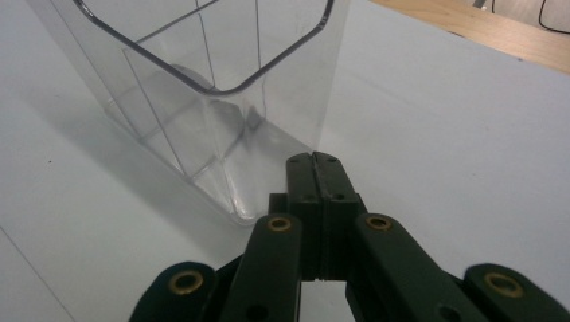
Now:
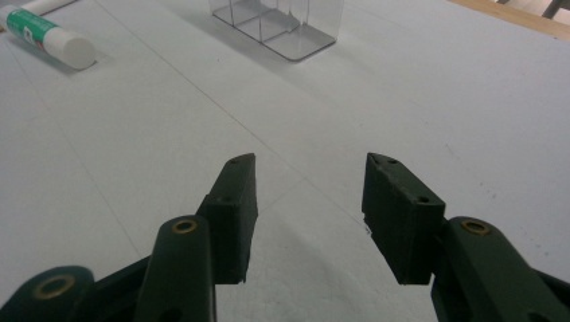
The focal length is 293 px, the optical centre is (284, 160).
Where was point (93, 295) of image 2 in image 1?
on the gripper
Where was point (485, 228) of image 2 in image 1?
on the gripper
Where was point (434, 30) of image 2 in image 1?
[372, 61]
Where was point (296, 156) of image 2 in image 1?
out of view
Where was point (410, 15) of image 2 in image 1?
[341, 37]
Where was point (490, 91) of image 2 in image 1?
[449, 170]
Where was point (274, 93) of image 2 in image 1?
[131, 222]
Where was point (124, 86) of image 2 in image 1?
out of view
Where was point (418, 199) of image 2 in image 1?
on the gripper
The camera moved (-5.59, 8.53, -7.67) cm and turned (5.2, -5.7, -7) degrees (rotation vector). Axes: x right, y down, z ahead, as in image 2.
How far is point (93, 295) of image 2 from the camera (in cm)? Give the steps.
In image 1: it moves with the camera, so can't triangulate
Estimated depth ≈ 5.7 cm
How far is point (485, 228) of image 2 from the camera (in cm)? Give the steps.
In image 1: it moves with the camera, so can't triangulate
Estimated depth ≈ 6.7 cm
